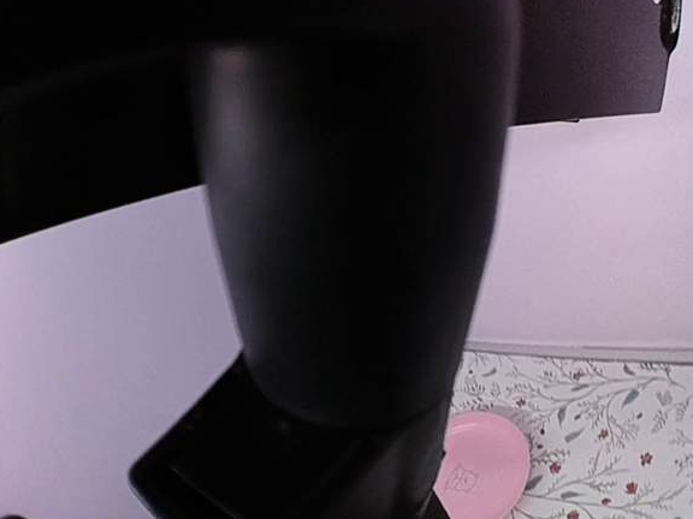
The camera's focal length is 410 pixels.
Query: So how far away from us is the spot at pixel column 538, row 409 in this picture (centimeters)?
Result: Maybe 51.2 cm.
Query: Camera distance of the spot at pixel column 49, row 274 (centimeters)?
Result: That's 49.2 cm.
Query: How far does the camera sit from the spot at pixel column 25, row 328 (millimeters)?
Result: It's 463 mm away.
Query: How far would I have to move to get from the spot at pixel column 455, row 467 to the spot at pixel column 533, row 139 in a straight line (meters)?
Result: The distance is about 0.438 m.
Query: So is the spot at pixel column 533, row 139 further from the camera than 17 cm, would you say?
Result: Yes
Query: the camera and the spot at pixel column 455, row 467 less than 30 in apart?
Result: Yes
